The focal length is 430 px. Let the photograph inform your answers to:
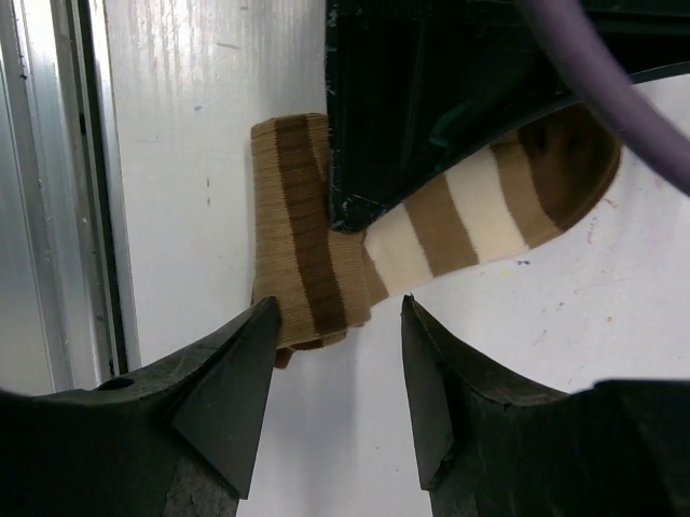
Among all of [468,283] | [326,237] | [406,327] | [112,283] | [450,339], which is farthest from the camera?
[468,283]

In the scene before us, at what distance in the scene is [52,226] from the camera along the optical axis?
16.6 centimetres

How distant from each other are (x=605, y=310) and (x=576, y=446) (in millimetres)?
216

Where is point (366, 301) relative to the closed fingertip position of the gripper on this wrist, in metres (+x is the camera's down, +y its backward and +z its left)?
(-0.002, -0.012, -0.010)

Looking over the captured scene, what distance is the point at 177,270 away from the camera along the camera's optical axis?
18.0 cm

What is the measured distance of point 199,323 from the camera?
7.39 inches

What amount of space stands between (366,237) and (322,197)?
43mm

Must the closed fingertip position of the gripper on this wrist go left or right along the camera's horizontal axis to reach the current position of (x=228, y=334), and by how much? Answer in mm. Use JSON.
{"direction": "left", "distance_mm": 27}

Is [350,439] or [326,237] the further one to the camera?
[350,439]

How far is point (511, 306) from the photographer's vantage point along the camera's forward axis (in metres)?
0.212

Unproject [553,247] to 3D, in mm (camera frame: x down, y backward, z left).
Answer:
(-5, -208, -98)

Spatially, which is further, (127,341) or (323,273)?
(127,341)

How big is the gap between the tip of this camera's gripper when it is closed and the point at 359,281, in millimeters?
16

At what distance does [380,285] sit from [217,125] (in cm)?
9.7

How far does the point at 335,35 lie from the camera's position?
107 mm

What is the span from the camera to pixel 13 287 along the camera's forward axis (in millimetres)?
169

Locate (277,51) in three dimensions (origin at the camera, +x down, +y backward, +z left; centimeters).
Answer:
(-8.1, -16.6, 3.0)

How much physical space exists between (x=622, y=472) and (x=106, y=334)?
7.80 inches

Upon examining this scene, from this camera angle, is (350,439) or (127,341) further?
(350,439)

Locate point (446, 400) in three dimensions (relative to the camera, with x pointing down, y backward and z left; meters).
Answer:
(0.025, -0.075, -0.016)

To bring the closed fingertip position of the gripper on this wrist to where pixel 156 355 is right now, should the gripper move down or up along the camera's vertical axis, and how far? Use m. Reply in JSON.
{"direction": "down", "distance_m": 0.026}

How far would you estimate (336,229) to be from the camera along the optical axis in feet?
0.517

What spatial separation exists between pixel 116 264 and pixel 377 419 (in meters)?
0.142

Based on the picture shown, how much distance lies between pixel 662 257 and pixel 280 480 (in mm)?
230

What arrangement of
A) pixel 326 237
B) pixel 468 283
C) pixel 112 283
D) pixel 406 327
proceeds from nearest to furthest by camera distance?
pixel 406 327 → pixel 326 237 → pixel 112 283 → pixel 468 283

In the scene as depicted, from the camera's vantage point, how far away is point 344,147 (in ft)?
0.437

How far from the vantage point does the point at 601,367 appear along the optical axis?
231mm
